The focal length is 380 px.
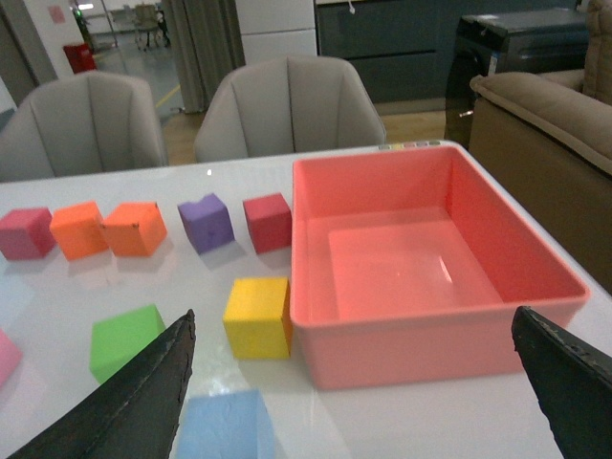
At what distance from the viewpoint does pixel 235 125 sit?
3.194 feet

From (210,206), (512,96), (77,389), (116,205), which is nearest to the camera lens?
(77,389)

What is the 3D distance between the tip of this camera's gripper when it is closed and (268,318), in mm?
277

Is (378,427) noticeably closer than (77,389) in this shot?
Yes

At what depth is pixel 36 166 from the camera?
1.007 metres

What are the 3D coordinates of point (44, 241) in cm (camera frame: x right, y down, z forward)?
(-41.7, 1.1, 59.9)

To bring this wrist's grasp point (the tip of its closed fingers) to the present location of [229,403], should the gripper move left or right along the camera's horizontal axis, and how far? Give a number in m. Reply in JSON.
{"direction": "left", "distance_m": 0.069}

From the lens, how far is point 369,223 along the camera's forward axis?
591 mm

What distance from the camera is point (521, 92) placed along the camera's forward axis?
132.3cm

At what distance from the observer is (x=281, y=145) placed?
3.373ft

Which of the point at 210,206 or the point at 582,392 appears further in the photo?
the point at 210,206

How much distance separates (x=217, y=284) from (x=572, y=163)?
1086mm

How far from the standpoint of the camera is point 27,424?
37.1cm

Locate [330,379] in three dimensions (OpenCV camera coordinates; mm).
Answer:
(22, 133, 350)

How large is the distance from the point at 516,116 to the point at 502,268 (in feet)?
3.765

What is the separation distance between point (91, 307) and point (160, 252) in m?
0.124

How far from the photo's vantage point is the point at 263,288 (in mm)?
402

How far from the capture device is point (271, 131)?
101.1cm

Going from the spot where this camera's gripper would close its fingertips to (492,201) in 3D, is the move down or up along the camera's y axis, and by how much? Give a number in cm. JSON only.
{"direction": "up", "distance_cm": 6.2}

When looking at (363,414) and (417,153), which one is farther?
(417,153)

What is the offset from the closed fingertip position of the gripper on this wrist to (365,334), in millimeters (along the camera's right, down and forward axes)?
(40, 59, 210)

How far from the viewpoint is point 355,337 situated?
312 millimetres

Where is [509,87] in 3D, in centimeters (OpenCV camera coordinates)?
(74.4, -54.0, 138.8)

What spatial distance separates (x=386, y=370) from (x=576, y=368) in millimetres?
286

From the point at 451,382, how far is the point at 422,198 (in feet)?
1.025

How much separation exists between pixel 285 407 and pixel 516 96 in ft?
4.606

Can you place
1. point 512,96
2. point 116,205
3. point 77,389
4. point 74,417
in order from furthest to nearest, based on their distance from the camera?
point 512,96
point 116,205
point 77,389
point 74,417
